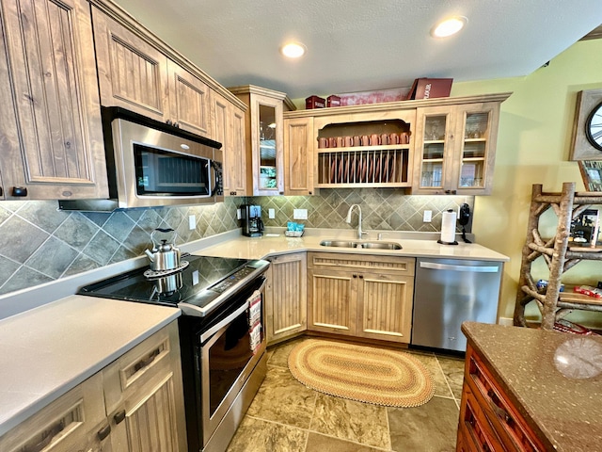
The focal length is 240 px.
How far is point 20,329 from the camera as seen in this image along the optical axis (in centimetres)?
89

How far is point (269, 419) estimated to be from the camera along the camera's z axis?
1.53 m

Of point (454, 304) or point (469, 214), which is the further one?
point (469, 214)

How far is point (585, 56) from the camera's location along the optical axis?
6.87 ft

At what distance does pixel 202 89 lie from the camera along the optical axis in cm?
170

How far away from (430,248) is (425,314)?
585mm

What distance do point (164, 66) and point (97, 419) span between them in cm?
164

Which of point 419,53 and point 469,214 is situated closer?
point 419,53

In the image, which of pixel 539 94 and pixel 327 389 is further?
pixel 539 94

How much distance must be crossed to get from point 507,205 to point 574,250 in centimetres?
61

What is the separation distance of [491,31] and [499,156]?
121cm

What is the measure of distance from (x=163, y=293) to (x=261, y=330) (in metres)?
0.77

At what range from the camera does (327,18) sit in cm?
146

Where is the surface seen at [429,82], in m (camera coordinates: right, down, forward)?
(1.17, -1.31, 2.18)

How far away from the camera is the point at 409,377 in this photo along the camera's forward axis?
1.86 meters

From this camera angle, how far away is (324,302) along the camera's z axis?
2293 mm

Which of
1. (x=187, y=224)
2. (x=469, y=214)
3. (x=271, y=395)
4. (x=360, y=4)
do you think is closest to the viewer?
(x=360, y=4)

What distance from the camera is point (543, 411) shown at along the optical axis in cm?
56

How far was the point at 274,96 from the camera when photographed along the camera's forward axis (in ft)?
7.70

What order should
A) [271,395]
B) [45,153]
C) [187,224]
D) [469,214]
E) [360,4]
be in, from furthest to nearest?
[469,214]
[187,224]
[271,395]
[360,4]
[45,153]

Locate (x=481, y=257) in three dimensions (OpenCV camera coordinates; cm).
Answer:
(143, 25, 190)

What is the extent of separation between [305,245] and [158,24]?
1.92 m

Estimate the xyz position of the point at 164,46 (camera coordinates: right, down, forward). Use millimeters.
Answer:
(-769, -1006, 1347)
